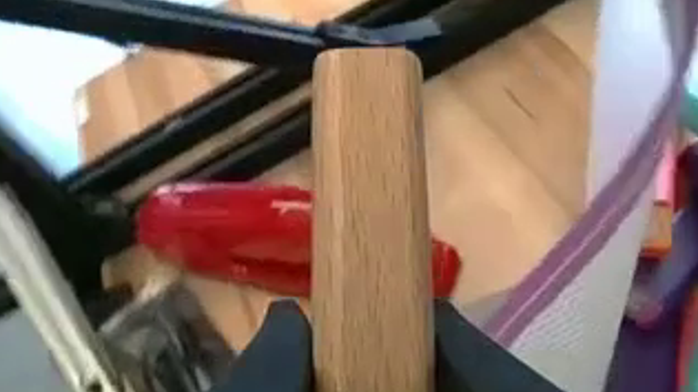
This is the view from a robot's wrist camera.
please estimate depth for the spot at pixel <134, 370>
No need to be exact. About 15 inches from the camera.
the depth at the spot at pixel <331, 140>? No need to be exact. Approximately 4 inches.
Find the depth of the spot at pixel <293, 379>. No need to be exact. About 3 inches.
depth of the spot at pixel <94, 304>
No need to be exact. It's 17 inches away.
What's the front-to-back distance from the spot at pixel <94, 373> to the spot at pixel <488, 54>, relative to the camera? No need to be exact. It's 3 inches deeper.
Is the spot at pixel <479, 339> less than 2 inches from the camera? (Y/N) N
